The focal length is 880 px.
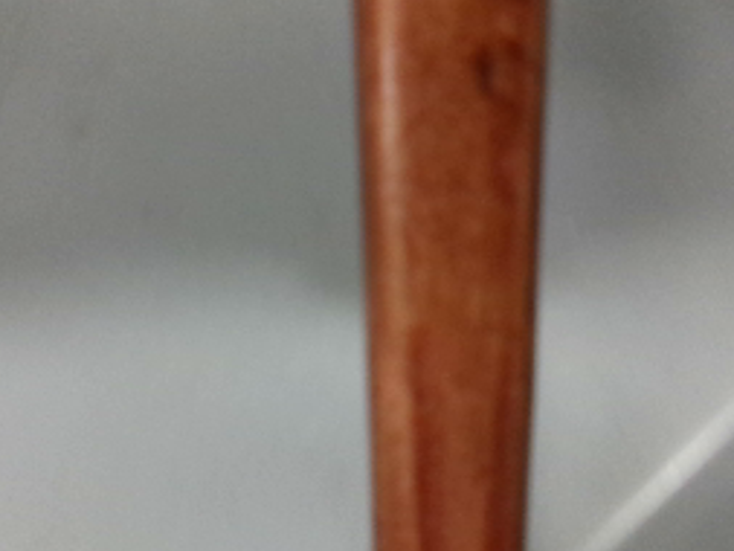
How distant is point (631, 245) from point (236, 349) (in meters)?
0.06

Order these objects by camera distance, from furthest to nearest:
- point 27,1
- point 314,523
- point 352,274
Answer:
point 314,523 → point 352,274 → point 27,1

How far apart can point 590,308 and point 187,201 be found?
0.201 ft

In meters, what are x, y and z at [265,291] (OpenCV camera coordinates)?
(-0.014, 0.002, 0.124)

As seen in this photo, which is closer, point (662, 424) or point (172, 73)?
point (172, 73)

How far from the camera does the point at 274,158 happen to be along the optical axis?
114mm

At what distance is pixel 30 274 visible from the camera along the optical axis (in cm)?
11.7

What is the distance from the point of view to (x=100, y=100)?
0.11m

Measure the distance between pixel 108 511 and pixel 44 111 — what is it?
65 millimetres

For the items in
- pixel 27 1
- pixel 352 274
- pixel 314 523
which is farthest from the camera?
pixel 314 523

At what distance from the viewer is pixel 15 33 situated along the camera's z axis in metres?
0.10

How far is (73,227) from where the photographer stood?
0.378 feet

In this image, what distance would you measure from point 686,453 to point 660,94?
6.5 centimetres

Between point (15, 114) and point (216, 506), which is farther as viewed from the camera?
point (216, 506)

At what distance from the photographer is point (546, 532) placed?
0.506 feet

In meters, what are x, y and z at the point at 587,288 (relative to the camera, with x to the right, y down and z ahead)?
(0.033, 0.002, 0.131)

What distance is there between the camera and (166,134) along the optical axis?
0.11m

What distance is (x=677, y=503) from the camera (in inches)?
5.96

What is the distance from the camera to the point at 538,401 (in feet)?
0.46

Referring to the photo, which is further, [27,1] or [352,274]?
[352,274]

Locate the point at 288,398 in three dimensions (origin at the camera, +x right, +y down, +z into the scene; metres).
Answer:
(-0.012, 0.019, 0.133)
